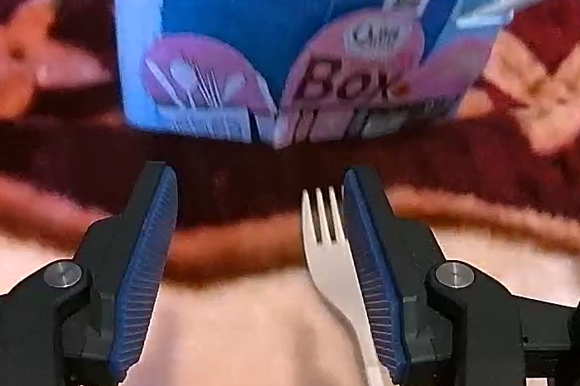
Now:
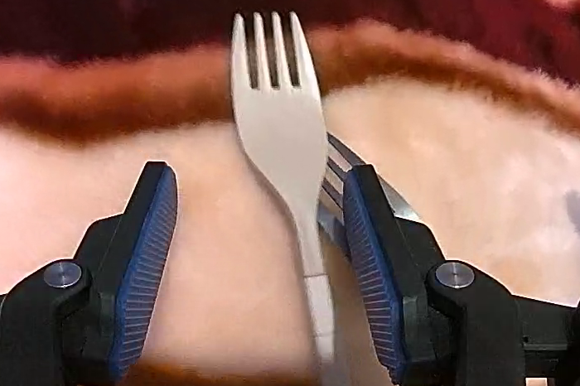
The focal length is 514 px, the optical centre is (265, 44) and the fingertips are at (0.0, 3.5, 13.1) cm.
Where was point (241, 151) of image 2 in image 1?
[313, 286]
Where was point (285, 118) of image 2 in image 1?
[342, 262]
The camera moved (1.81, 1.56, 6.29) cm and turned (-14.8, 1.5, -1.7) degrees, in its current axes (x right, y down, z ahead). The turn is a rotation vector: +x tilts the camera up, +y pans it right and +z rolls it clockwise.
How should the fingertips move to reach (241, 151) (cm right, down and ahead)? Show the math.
Match in image 1: (313, 286)
Lens distortion: too large to triangulate
Estimated depth ≈ 13.9 cm
Right of the camera = (x − centre x) × depth / focal length = (241 − 265) × 13.9 / 514 = -0.6 cm
Down from the camera = (y − centre y) × depth / focal length = (151 − 44) × 13.9 / 514 = 2.9 cm
Offset = (right, down, depth) − fingertips = (-0.6, 2.9, 13.9) − (0.0, 3.5, 13.1) = (-0.6, -0.6, 0.8) cm
Between the fingers? maybe
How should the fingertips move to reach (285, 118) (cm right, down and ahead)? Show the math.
Match in image 1: (342, 262)
Lens distortion: too large to triangulate
Estimated depth ≈ 14.3 cm
Right of the camera = (x − centre x) × depth / focal length = (285 − 265) × 14.3 / 514 = 0.6 cm
Down from the camera = (y − centre y) × depth / focal length = (118 − 44) × 14.3 / 514 = 2.1 cm
Offset = (right, down, depth) − fingertips = (0.6, 2.1, 14.3) − (0.0, 3.5, 13.1) = (0.6, -1.4, 1.2) cm
Between the fingers? no
